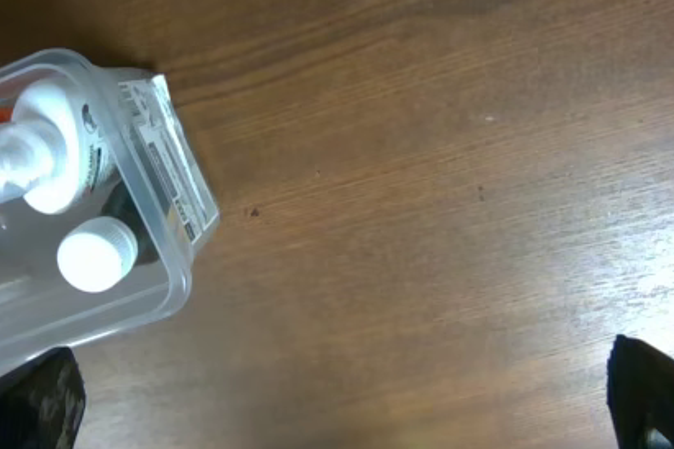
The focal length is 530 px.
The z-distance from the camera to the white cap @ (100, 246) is 23 cm.
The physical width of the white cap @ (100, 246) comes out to 3 cm.
